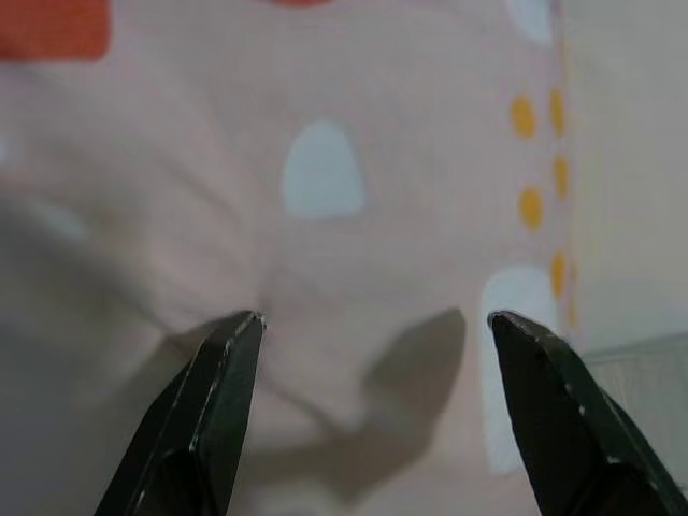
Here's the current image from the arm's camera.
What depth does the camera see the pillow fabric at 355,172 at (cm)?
11.4 cm
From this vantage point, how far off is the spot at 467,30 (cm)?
12.9 cm
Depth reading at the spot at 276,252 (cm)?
10.8 cm
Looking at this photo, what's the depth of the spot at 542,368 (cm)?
8.6 cm
